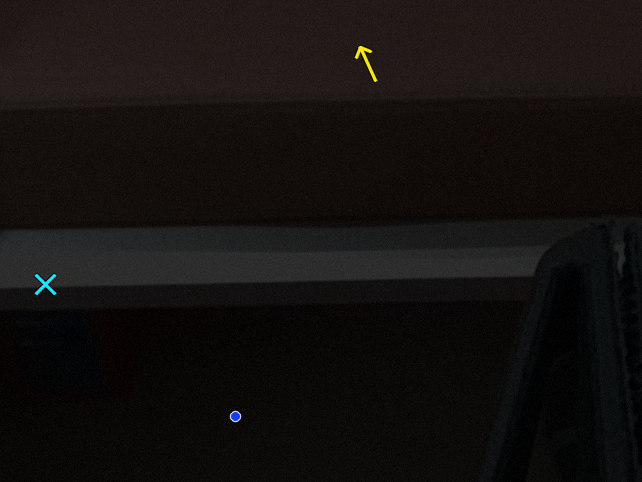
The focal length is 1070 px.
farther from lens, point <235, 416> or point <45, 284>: Point <235, 416>
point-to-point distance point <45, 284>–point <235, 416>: 42cm
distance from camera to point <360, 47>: 66cm
